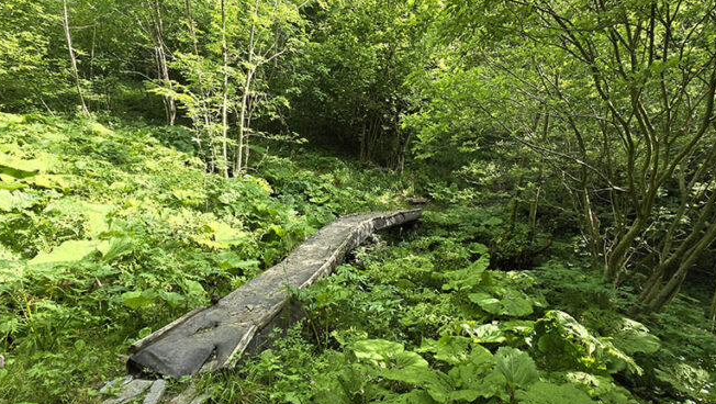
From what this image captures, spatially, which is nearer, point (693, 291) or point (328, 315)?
point (328, 315)

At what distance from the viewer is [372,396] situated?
2.05 m

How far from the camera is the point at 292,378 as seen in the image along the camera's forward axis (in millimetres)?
2133

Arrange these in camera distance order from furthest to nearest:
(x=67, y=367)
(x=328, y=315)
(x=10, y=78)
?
(x=10, y=78), (x=328, y=315), (x=67, y=367)

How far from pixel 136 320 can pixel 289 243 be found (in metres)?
2.76

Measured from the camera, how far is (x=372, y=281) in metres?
4.91

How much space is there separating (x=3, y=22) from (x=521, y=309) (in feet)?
52.1

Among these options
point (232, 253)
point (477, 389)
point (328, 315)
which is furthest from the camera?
point (232, 253)

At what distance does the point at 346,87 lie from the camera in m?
13.4

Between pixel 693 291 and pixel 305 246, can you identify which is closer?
pixel 305 246

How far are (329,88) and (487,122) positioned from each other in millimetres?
9573

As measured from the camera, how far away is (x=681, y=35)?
3892 mm

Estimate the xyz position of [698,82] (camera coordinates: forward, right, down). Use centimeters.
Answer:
(457, 519, -180)

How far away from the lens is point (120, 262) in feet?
11.7

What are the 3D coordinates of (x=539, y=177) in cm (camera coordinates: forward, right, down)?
(732, 441, -58)

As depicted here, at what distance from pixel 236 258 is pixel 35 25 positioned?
1501 centimetres

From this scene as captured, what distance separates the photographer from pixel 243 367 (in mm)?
2464

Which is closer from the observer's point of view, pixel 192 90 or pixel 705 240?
pixel 705 240

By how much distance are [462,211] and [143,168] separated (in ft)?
28.1

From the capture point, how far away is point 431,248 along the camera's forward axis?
7865 mm

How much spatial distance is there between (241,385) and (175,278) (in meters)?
1.72

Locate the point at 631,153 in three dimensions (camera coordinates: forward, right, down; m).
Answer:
(3.47, 3.18, -0.56)

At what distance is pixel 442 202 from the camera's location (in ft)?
42.3
